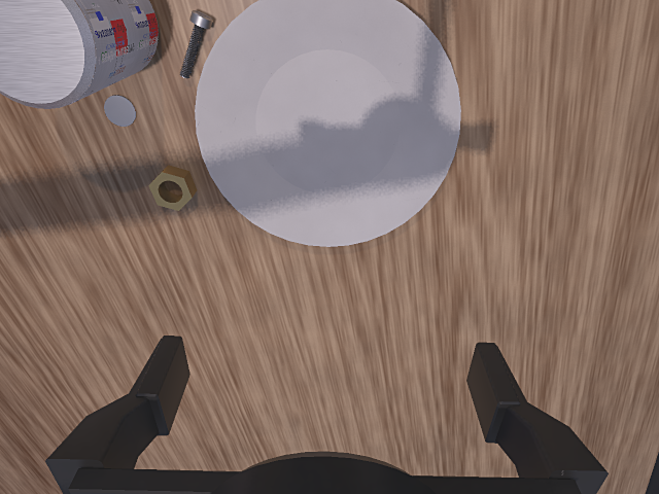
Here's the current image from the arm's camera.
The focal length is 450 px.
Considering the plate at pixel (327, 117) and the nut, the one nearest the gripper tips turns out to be the plate.
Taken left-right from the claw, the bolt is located 10.1 cm left.
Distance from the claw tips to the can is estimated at 21.7 cm.
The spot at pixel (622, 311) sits 46.6 cm from the camera.
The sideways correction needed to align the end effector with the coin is 17.3 cm left.
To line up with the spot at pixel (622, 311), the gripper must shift right.
